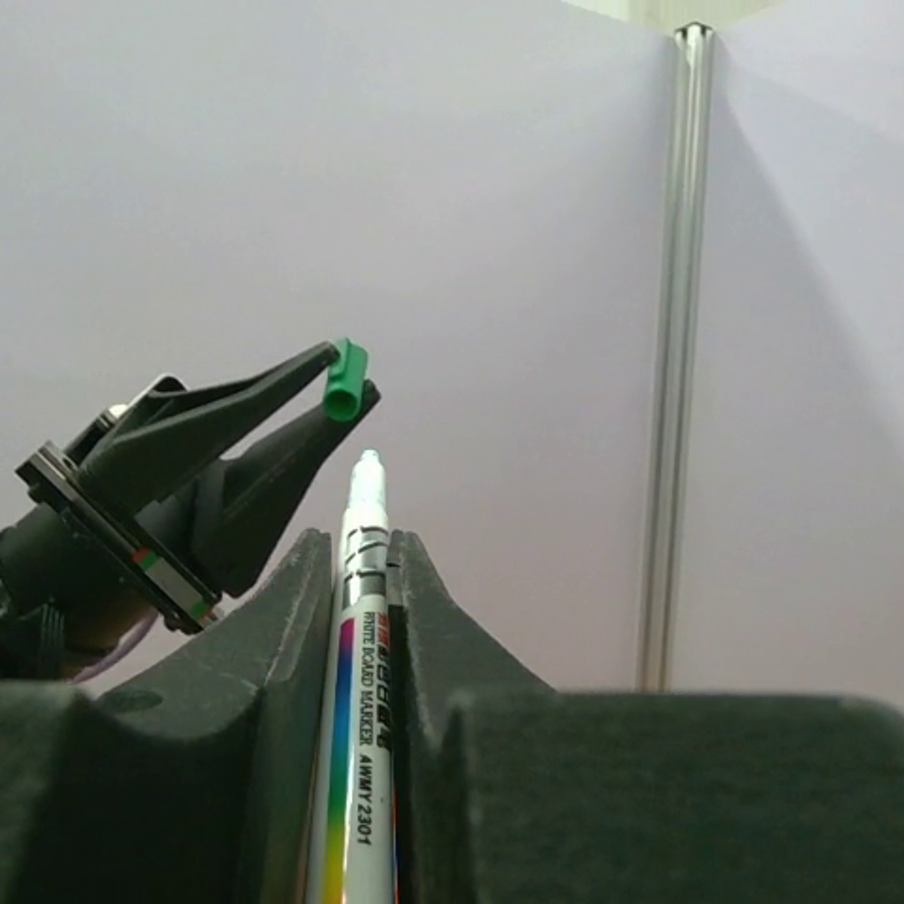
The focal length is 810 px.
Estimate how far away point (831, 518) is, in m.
0.762
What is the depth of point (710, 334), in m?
0.885
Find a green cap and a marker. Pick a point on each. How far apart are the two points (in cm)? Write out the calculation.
Green cap: pixel (345, 377), depth ≈ 24.1 cm
Marker: pixel (351, 827), depth ≈ 8.6 cm
Difference across the image ≈ 6.2 cm
Depth difference = 24.1 − 8.6 = 15.5 cm
Distance = √(difference across the image² + depth difference²) = √(6.2² + 15.5²) = 16.7 cm
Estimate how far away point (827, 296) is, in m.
0.762
